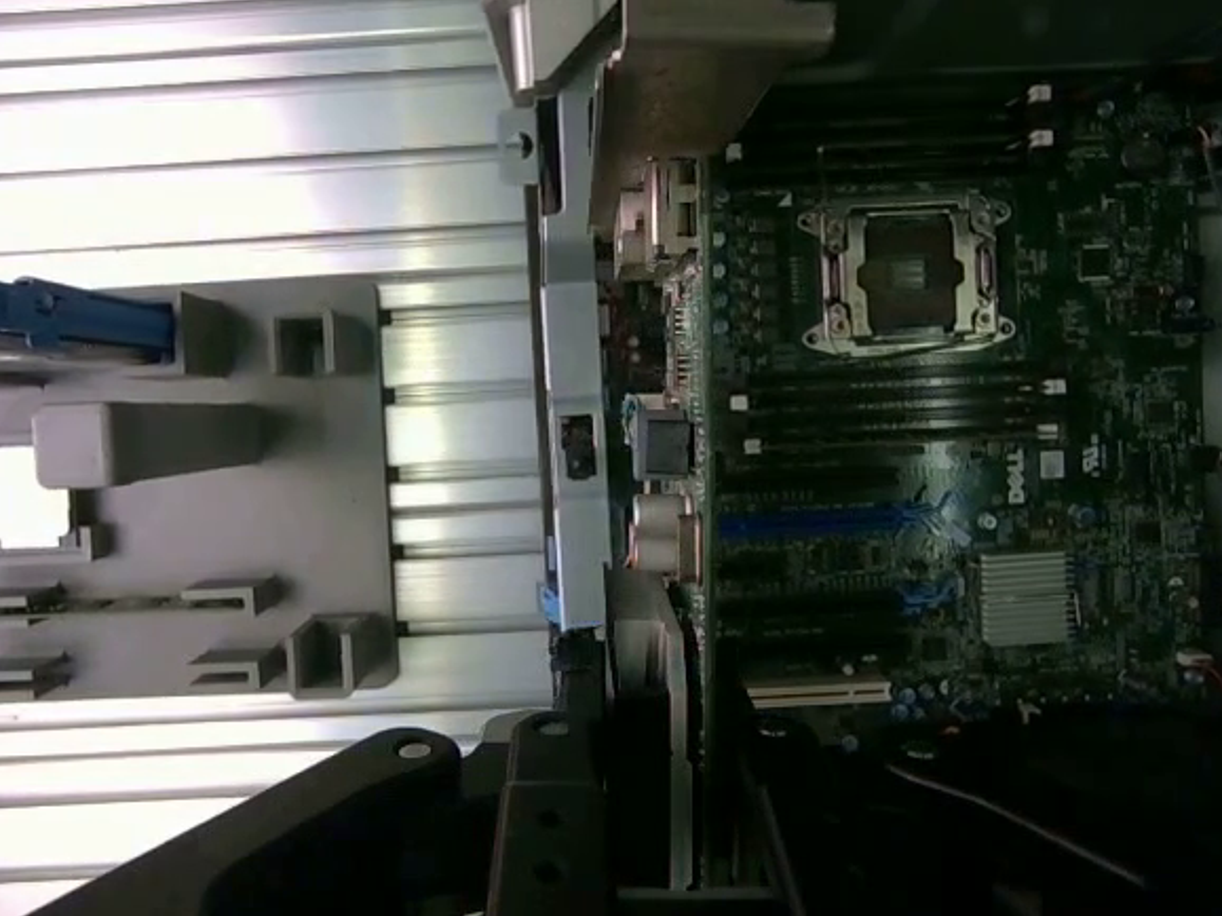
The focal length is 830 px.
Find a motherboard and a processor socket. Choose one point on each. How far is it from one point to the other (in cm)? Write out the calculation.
Motherboard: at (938, 391), depth ~ 39.8 cm
Processor socket: at (906, 260), depth ~ 39.5 cm
Offset in the image plane ~ 6.4 cm
Depth offset = 39.8 - 39.5 = 0.3 cm
Distance = sqrt(offset in the image plane**2 + depth offset**2) = sqrt(6.4**2 + 0.3**2) = 6.4 cm
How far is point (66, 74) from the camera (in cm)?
41.9
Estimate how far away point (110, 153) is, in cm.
42.0
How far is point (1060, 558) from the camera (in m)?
0.40
